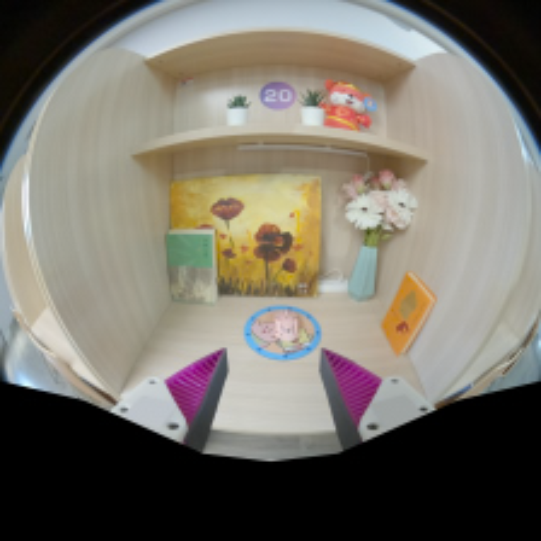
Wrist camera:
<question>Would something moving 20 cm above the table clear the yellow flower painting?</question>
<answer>no</answer>
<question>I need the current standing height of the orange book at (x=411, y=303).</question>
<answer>18.6 cm</answer>
